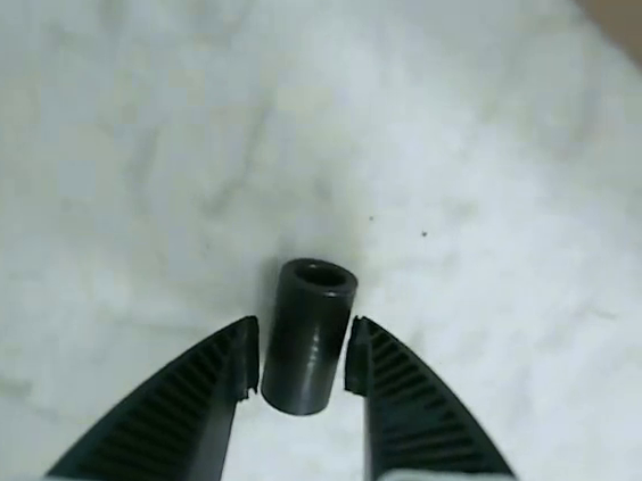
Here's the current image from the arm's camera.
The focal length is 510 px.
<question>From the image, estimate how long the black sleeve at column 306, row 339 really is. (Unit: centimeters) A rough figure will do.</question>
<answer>~4 cm</answer>
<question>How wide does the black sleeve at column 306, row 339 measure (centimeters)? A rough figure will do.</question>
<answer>~2 cm</answer>
